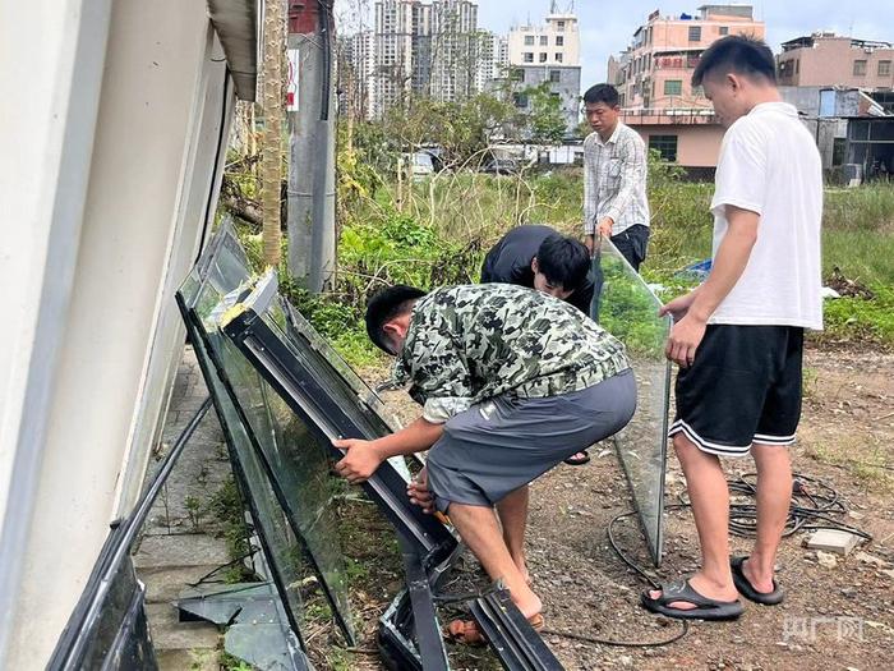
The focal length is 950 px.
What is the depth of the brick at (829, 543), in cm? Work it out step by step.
Endpoints: (807, 536), (856, 545)
Real size ≈ 22.5 cm
Size in the image = √((856 − 807)² + (545 − 536)²) = 50 px
Depth = focal length × real size / size in the image = 950 × 22.5 / 50 = 427.5 cm
